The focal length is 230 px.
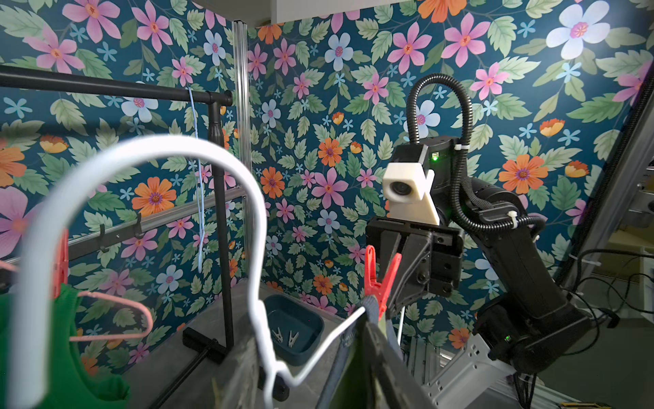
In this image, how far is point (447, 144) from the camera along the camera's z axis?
0.946 feet

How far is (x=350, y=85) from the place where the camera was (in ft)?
2.21

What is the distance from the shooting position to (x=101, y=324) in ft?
1.99

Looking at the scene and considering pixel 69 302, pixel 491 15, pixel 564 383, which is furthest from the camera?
pixel 564 383

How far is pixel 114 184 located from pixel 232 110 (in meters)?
0.42

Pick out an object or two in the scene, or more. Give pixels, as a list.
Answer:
- white hanger [176, 142]

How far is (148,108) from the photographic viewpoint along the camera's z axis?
1.949 feet

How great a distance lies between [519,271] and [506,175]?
1.071ft

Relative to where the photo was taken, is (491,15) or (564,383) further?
(564,383)

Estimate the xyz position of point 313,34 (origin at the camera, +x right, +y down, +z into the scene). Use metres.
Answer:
(-0.009, -0.482, 0.683)

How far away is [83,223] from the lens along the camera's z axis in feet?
1.75

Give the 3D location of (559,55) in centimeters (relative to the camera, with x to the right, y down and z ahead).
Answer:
(49.8, -28.8, 46.6)

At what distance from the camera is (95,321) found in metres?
0.59

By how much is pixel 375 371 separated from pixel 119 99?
727mm

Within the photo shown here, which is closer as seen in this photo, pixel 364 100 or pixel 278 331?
pixel 364 100

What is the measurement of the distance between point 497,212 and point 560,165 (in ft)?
1.26

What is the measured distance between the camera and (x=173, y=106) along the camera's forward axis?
64.4 centimetres

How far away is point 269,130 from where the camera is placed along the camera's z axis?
853 mm
